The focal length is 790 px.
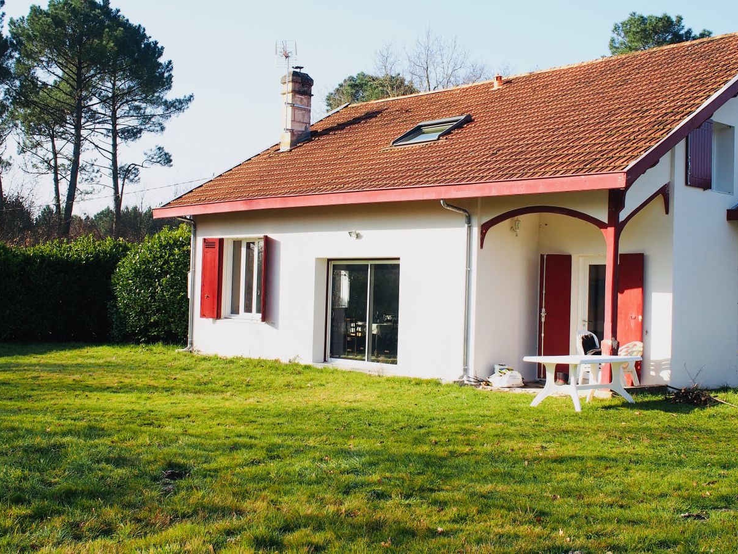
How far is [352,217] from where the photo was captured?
43.9 feet

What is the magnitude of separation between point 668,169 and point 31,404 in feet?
28.6

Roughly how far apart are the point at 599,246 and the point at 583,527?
25.4ft

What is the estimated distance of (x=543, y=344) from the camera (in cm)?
1258

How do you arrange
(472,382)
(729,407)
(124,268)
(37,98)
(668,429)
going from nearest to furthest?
(668,429)
(729,407)
(472,382)
(124,268)
(37,98)

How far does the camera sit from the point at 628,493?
571 cm

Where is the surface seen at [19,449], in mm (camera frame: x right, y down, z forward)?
(-2825, 1391, 6385)

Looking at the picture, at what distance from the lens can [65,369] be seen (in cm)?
1301

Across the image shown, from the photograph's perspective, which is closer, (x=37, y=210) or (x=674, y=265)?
(x=674, y=265)

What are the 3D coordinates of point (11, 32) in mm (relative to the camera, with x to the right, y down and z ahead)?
(-14341, -9820, 31688)

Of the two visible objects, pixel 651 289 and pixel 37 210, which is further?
pixel 37 210

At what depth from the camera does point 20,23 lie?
105 ft

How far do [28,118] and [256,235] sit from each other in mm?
21677

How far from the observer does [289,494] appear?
17.8 ft

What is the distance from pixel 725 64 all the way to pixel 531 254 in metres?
4.11

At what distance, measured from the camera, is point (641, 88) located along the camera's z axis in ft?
41.7

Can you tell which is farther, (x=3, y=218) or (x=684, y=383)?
(x=3, y=218)

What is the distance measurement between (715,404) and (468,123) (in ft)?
22.2

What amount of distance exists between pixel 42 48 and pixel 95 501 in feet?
100

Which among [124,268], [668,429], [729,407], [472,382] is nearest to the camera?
[668,429]

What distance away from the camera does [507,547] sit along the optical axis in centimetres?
449

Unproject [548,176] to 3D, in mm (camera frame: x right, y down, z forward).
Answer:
(2335, -1298, 10336)

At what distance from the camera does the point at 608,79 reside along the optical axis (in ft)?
45.6
